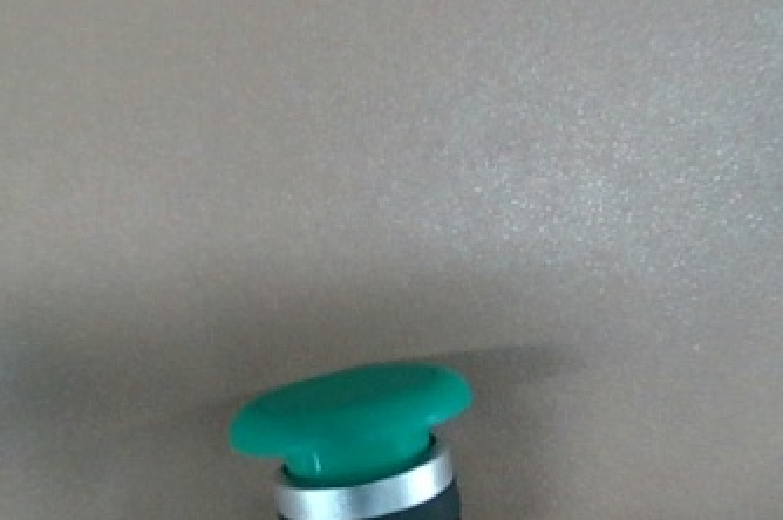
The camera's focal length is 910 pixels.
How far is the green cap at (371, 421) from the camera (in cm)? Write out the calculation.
True size ≈ 3.7 cm
Edges: (243, 454), (470, 397)
Size in the image = √((470 - 243)² + (454 - 397)²) = 234 px
Depth = focal length × true size / size in the image = 910 × 3.7 / 234 = 14.4 cm
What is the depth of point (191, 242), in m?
0.160
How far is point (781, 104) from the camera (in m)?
0.160
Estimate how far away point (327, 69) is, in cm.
15.8
